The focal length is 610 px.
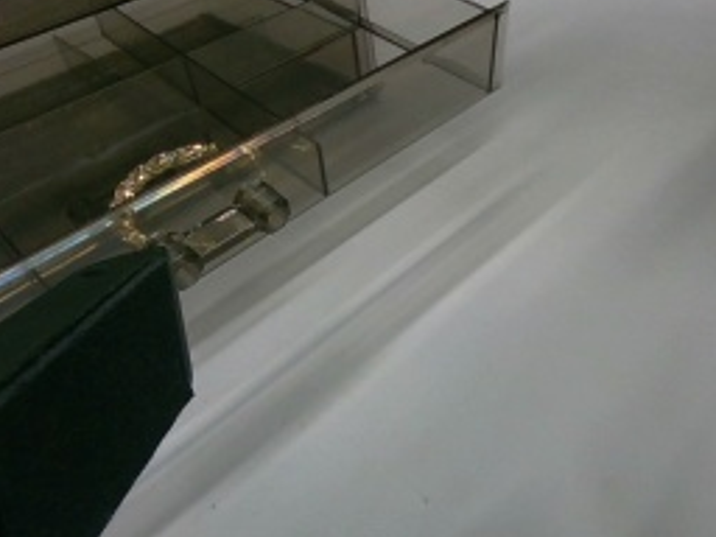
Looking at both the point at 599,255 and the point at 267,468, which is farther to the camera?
the point at 599,255

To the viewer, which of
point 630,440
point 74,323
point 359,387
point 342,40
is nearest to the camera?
point 74,323

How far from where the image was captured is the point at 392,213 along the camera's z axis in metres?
0.222

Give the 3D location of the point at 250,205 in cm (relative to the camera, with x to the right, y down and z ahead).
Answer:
(-2.5, -1.5, 15.4)

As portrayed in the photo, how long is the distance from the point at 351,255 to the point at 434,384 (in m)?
0.060

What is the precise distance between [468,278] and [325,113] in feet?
0.228

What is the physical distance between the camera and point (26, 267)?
4.73 inches

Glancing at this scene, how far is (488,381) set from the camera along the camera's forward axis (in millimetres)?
166

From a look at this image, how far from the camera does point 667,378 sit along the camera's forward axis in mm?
157

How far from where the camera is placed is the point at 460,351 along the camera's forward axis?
17.5 centimetres

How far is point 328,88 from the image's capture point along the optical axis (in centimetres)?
25.0

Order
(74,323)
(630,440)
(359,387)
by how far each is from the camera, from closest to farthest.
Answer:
1. (74,323)
2. (630,440)
3. (359,387)

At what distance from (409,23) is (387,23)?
13mm

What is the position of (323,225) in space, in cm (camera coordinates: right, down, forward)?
(-1.2, -1.5, 22.3)

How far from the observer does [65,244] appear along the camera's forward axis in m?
0.125

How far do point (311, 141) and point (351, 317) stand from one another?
0.055 m

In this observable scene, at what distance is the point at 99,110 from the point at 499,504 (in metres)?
0.163

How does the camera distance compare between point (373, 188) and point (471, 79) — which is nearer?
point (471, 79)

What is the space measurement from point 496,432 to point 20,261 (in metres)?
0.112

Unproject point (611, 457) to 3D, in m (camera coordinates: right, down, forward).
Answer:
(0.064, 0.048, 0.144)

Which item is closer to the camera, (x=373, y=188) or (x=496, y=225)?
(x=496, y=225)

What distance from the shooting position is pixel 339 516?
0.146 m

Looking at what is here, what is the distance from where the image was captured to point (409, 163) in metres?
0.242
